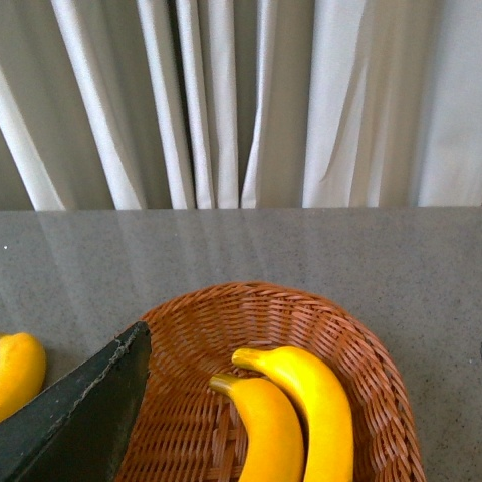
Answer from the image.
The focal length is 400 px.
Where does the banana at (14, 382) sit laterally compared with the fingertips?
[A] 235mm to the left
[B] 235mm to the right
[A]

Is the woven basket at (188, 436) less than 400mm from the gripper's fingertips?
[A] No
[B] Yes
[B]

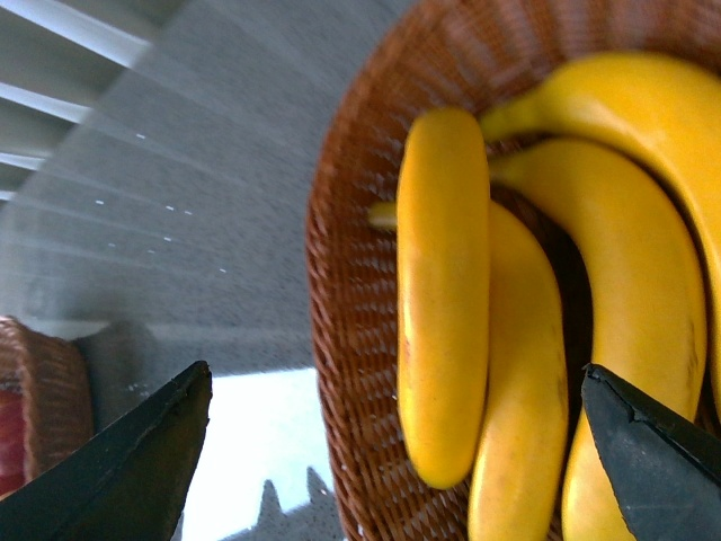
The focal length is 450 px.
Where does the woven basket at (466, 53) sit laterally compared with the fingertips?
[A] 47mm to the right
[B] 47mm to the left
[A]

Is the banana at (444, 192) less than 50mm from the gripper's fingertips?
[A] No
[B] Yes
[A]

